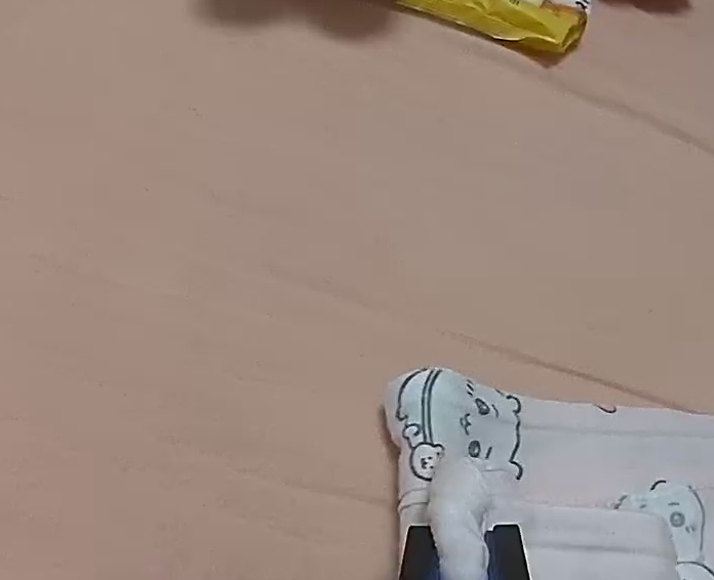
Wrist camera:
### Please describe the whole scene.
A pinkish sheet with a few soft creases fills most of the view. A pale folded cloth lies at the lower right, with the gripper's dark tips over it and a bit of white fabric between them. Part of a yellow packet shows at the top edge.

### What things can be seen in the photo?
Pink sheet, printed white cloth, yellow packet, black gripper tips

### Quick sanity check: the point at pixel (678, 554) more than 8 cm out from the camera? Yes or no?
yes

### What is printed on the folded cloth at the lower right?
It has cartoon animal faces drawn in dark outlines.

### What depth does the camera see the pink bed sheet at pixel (114, 278) at? (in centimetres) Leave out the unit.
18.6

